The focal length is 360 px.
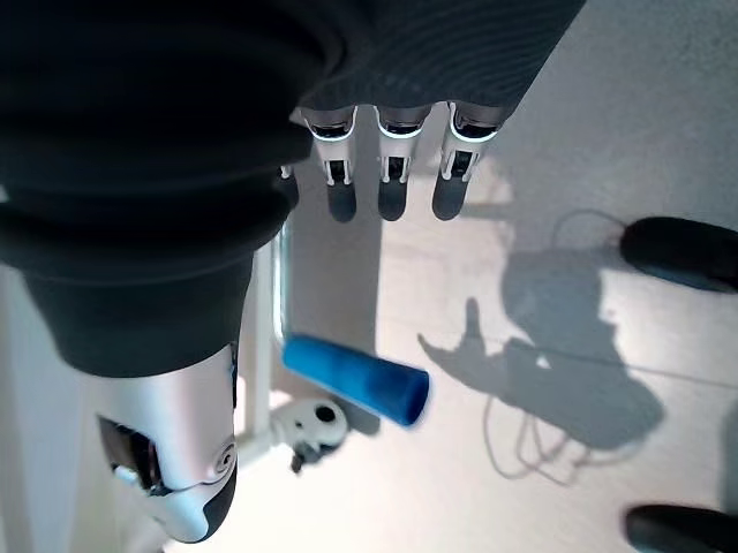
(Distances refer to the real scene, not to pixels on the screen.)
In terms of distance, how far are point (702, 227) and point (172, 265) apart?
571 mm

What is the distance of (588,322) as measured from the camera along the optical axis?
50.8 centimetres

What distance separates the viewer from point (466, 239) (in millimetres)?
568

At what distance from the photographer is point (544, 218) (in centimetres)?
51.6

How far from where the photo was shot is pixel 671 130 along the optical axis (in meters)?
0.436

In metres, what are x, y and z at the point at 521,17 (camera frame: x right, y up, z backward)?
(0.034, 0.055, -0.072)

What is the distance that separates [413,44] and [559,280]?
1.733ft

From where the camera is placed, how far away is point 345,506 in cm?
76.4

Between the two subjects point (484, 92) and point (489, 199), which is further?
point (489, 199)

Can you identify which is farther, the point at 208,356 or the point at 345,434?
the point at 345,434

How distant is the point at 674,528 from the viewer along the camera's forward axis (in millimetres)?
466

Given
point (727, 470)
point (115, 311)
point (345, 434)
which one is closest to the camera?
point (115, 311)

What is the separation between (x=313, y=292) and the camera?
73.3 cm

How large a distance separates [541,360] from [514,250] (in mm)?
167

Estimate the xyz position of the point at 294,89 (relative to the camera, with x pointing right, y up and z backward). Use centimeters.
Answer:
(-1.0, 3.6, -6.4)

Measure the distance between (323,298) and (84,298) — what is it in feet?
2.142

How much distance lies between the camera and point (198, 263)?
0.067 m

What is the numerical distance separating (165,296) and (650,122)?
0.591m

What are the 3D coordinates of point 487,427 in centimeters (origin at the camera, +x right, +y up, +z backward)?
(21.9, -21.5, -58.9)

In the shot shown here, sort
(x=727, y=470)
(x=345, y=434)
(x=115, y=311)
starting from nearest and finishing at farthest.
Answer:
1. (x=115, y=311)
2. (x=727, y=470)
3. (x=345, y=434)

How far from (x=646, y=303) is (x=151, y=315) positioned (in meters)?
0.583

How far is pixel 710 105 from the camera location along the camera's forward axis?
1.342 ft

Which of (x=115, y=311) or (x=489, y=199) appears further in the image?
(x=489, y=199)
